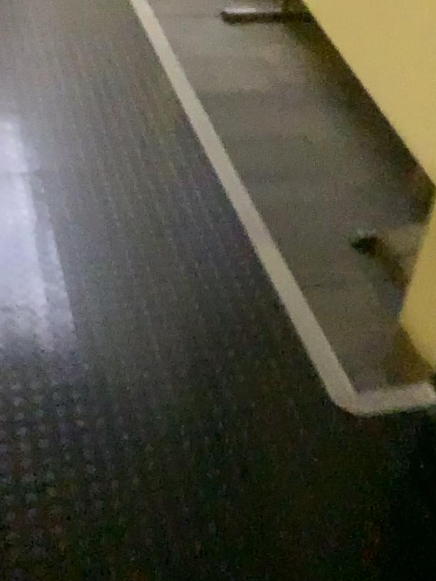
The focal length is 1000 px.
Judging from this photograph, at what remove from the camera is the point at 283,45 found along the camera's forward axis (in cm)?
328

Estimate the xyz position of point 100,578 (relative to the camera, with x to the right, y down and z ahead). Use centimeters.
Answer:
(-17, 43, 151)

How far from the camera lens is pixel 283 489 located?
1.68 m

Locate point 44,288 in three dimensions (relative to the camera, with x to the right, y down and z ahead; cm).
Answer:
(-35, 0, 201)

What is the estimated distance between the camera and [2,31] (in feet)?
9.64

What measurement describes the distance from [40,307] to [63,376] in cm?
20

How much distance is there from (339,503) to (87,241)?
0.82 meters

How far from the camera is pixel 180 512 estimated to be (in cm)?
161

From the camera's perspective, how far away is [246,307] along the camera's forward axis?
2031mm

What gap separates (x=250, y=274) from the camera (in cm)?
212

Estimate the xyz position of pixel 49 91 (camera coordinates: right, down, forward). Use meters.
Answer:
(-0.45, -0.53, 2.66)

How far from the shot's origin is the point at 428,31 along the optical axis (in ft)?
7.97

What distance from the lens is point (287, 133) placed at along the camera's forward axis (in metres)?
2.87

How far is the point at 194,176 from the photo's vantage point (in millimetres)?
2406
